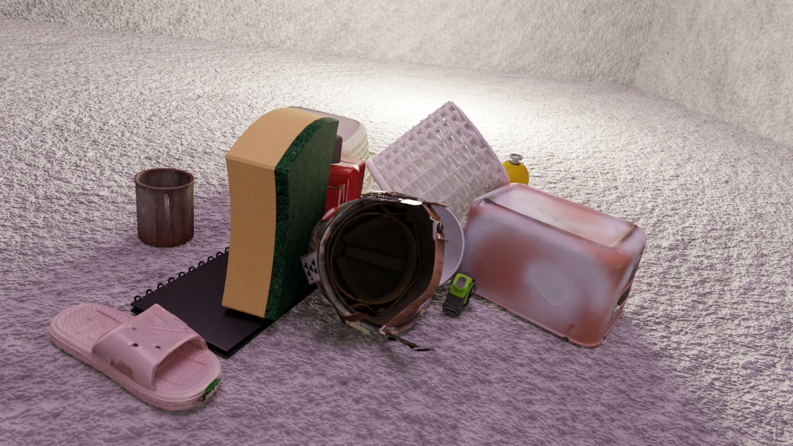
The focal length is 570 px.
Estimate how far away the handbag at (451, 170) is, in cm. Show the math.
Endpoints: (398, 175), (493, 175)
Physical size ≈ 20.9 cm
Size in pixels = 493 - 398 = 95 px
Distance = focal length * physical size / size in pixels = 570 * 20.9 / 95 = 125.4 cm
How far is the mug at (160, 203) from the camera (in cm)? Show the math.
Endpoints: (164, 168), (164, 247)
Physical size ≈ 12.7 cm
Size in pixels = 247 - 168 = 79 px
Distance = focal length * physical size / size in pixels = 570 * 12.7 / 79 = 91.6 cm
